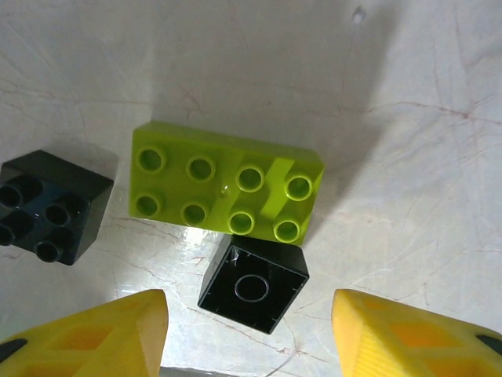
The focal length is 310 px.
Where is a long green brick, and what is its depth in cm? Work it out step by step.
Pixel: (223, 189)
Endpoints: (131, 166), (314, 198)
Apparent size = √((314 − 131)² + (198 − 166)²) = 186 px
True size ≈ 6.2 cm
Distance from the camera = focal length × true size / apparent size = 310 × 6.2 / 186 = 10.3 cm
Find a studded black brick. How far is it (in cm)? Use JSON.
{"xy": [49, 206], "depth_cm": 10.3}
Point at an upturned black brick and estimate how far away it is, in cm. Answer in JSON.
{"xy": [252, 285], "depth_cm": 11.5}
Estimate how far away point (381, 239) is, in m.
0.132
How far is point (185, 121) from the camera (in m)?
0.115
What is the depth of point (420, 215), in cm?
12.8
